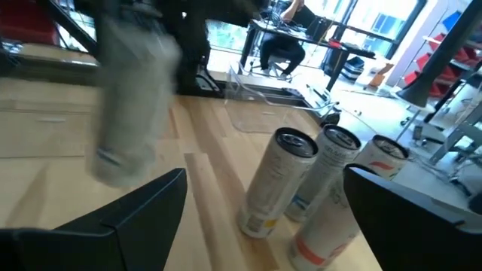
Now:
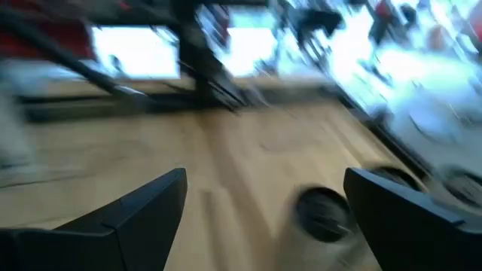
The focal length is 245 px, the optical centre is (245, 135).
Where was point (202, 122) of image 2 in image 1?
[184, 103]
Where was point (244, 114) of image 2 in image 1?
[220, 103]
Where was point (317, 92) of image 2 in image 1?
[282, 95]
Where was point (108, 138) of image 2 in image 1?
[97, 103]
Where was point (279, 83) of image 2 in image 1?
[251, 83]
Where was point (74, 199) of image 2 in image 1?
[68, 144]
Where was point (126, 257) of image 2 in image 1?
on the gripper
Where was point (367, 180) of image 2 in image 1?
on the gripper
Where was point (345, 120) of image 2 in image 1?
[303, 118]
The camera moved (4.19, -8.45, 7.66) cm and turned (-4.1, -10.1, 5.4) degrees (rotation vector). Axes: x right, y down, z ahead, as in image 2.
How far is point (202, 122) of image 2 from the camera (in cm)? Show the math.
In image 1: (184, 103)
Lens distortion: small
With the camera's turn undone = (184, 103) rotated by (4.1, 10.1, -5.4) degrees = (224, 90)
Shift in y = 90 - 122 = -32 px
Pixels from centre = 90 - 135 = -45 px
Depth = (focal length · move down - pixels from centre · move ahead) / shift = (245 · (-8.45) - (-45) · 7.66) / (-32) = (-2070.25 - (-344.7)) / (-32) = -1725.55 / (-32) = 53.9 cm
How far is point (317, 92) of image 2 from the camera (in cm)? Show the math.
In image 1: (282, 95)
Lens distortion: small
With the camera's turn undone = (282, 95) rotated by (4.1, 10.1, -5.4) degrees = (324, 69)
Shift in y = 69 - 92 = -23 px
Pixels from centre = 69 - 135 = -66 px
Depth = (focal length · move down - pixels from centre · move ahead) / shift = (245 · (-8.45) - (-66) · 7.66) / (-23) = (-2070.25 - (-505.56)) / (-23) = -1564.69 / (-23) = 68.0 cm
